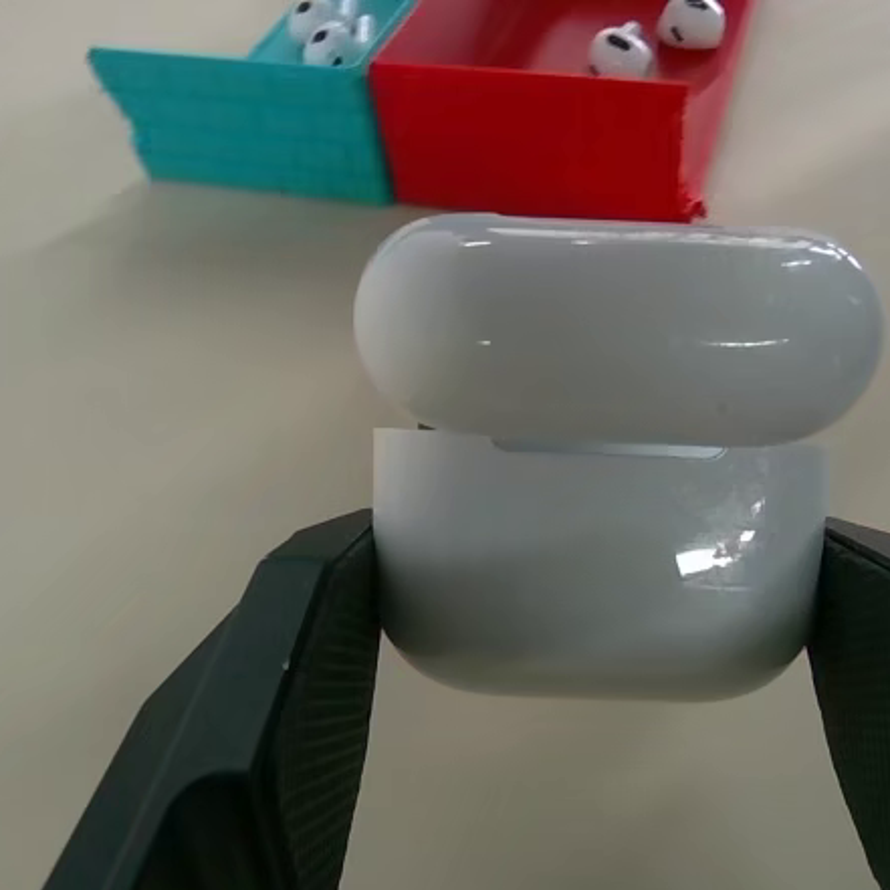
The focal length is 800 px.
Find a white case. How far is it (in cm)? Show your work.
Position in the image: (604, 485)
Endpoints: (378, 559), (817, 574)
Span in pixels = sqrt((817 - 378)^2 + (574 - 559)^2) = 439 px
Physical span: about 4.8 cm
Distance from the camera = focal length * physical span / span in pixels = 800 * 4.8 / 439 = 8.7 cm
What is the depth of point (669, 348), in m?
0.08
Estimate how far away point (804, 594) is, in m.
0.09
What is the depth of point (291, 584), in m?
0.08
